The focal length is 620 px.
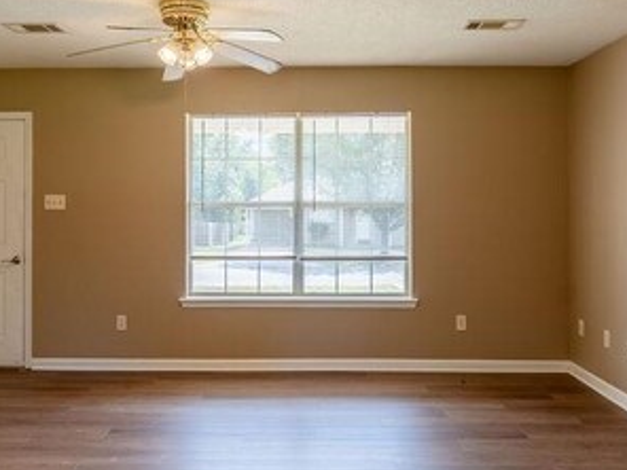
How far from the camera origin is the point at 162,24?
3.68 m

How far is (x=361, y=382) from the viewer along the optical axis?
483 centimetres

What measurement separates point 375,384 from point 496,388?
0.89 m

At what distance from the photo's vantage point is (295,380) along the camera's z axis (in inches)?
191

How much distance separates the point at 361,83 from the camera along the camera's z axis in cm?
508

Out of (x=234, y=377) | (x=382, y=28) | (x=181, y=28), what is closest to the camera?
(x=181, y=28)

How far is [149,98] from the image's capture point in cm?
502

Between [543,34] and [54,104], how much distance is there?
3.80m

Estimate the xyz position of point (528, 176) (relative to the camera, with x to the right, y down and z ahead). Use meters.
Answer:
(1.76, -0.49, 5.12)

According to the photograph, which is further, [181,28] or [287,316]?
[287,316]

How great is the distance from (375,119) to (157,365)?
2718 mm

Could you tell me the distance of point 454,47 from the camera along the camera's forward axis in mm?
4462

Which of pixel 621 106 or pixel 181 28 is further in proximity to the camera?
pixel 621 106

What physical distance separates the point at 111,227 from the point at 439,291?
2752 millimetres

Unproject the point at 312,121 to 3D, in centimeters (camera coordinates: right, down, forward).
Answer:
(-1, -96, 515)

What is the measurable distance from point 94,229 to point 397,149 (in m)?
2.60

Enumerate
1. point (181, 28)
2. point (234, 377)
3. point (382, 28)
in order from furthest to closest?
point (234, 377) > point (382, 28) > point (181, 28)

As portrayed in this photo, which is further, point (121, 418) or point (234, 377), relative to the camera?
point (234, 377)

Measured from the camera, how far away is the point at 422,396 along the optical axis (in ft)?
14.7

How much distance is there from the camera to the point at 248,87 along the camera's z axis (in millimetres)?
5059

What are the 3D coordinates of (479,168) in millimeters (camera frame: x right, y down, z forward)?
(1361, -560, 5109)

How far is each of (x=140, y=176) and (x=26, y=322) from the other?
153 centimetres

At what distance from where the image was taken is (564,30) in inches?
159
